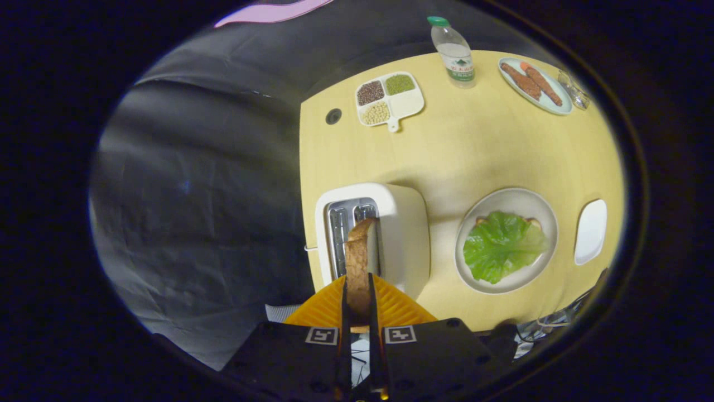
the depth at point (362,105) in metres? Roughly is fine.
0.39 metres.
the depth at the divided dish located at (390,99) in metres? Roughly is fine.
0.35 metres.
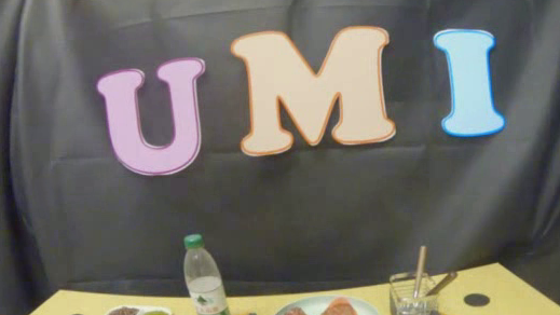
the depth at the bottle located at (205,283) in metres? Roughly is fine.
0.58 metres.
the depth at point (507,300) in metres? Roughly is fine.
0.58 metres.
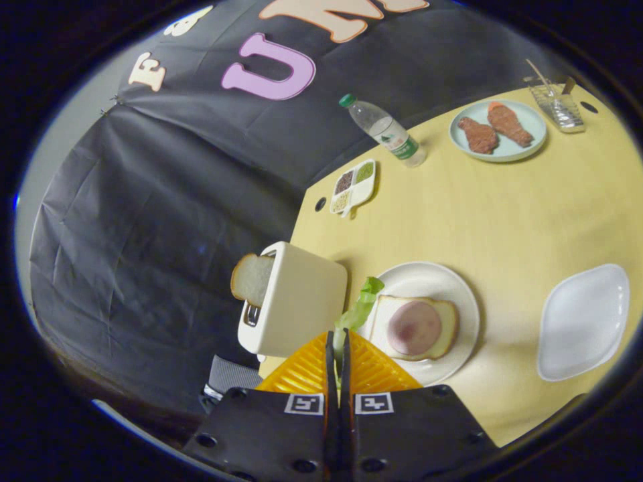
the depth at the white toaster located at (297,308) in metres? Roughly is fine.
0.35 metres.
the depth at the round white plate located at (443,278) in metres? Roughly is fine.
0.26 metres.
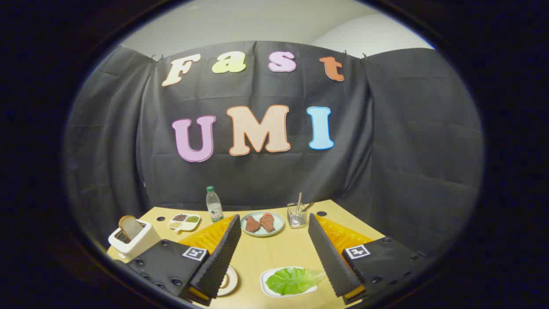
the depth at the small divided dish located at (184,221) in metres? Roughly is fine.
0.55 metres.
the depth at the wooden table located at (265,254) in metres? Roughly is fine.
0.39 metres.
